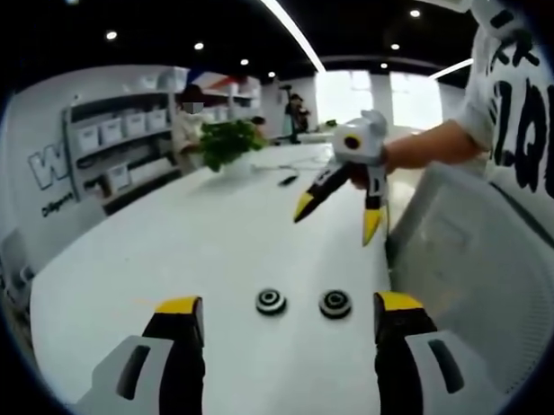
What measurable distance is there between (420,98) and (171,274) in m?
5.187

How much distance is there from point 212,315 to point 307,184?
1.884 ft

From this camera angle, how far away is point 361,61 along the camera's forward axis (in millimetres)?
3296

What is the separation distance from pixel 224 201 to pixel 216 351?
53.4 centimetres

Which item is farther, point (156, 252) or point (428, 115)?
point (428, 115)

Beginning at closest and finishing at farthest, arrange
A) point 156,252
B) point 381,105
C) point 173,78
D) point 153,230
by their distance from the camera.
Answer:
point 156,252 < point 153,230 < point 173,78 < point 381,105

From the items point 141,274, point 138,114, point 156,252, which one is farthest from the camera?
point 138,114

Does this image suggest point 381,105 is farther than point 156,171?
Yes

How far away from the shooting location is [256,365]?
166 millimetres

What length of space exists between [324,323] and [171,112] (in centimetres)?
271.9

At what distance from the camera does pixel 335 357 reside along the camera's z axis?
16.2cm

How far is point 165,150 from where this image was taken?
241.5cm

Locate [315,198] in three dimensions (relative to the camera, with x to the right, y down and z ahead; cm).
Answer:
(5.7, -1.4, 28.1)

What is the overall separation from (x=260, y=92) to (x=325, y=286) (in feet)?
16.514

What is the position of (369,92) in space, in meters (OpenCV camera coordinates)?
(2.190, -2.788, 3.617)

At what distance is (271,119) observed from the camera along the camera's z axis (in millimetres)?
4482

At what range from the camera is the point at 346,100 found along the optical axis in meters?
3.941

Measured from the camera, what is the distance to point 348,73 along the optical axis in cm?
362.3

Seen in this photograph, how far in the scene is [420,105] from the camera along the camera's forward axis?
3.041 m

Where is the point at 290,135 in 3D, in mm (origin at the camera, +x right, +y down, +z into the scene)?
(154, -827, 2070)

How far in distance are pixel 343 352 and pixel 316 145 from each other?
1787 millimetres

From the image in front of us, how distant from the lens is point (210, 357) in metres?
0.175

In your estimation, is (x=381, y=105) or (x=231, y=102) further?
(x=381, y=105)
